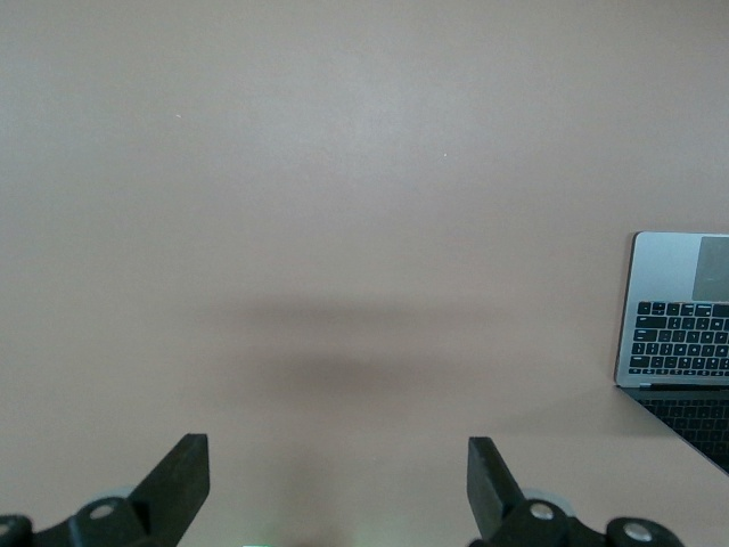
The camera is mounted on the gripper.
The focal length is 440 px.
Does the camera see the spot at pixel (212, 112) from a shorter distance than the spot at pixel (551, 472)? Yes.
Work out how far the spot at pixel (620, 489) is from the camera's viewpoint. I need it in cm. 62.6 cm, roughly.
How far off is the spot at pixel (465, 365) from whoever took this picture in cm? Roughly 59.2 cm.
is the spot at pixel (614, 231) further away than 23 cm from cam Yes.
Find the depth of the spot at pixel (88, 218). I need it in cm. 55.3 cm, roughly.
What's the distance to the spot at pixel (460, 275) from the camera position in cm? Its depth is about 57.0 cm.
